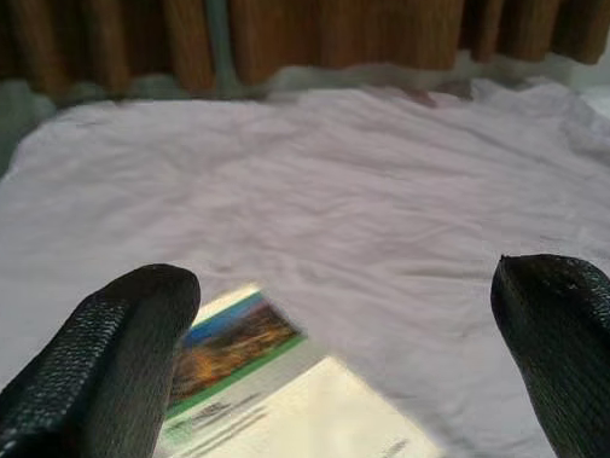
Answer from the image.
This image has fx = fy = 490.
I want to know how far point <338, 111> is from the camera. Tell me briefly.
About 107.7cm.
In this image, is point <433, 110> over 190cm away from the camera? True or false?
False.
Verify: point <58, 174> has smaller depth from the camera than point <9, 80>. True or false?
True.
